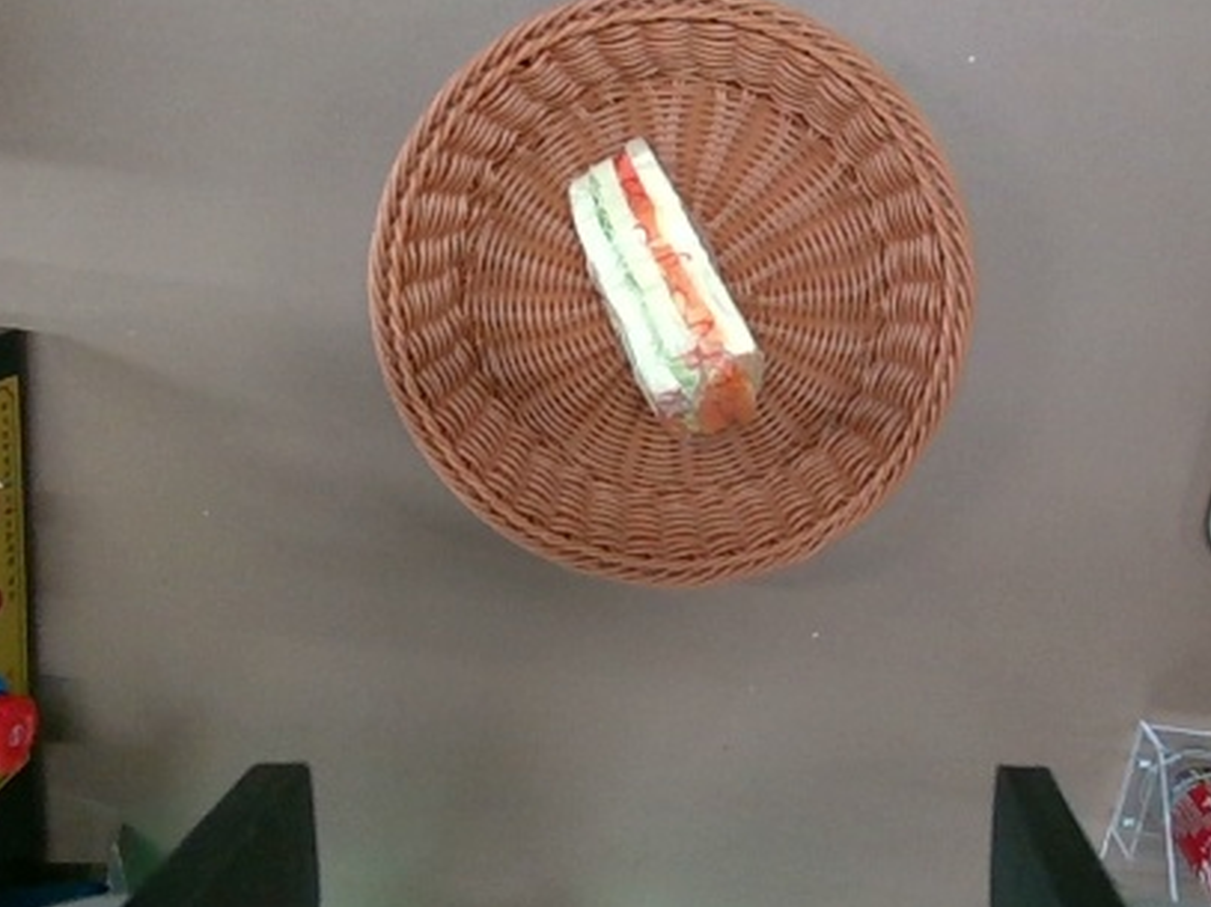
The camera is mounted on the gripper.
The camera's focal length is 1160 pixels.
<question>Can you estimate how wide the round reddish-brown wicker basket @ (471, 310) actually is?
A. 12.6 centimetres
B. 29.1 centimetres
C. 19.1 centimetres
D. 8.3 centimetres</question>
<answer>B</answer>
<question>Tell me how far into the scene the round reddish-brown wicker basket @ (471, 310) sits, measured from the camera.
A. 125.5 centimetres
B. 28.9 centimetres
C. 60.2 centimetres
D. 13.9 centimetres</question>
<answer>C</answer>
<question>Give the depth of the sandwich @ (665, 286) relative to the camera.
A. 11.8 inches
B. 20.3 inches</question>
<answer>B</answer>
